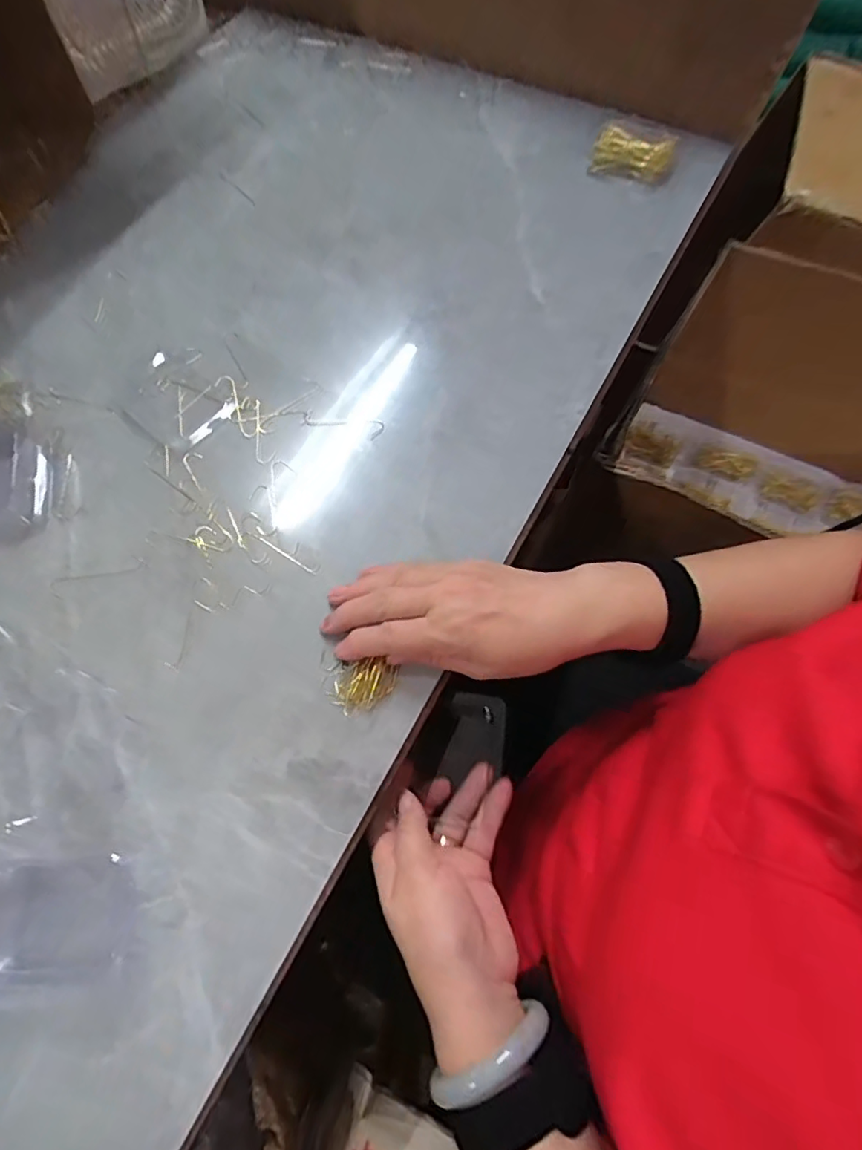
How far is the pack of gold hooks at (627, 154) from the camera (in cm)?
52.2
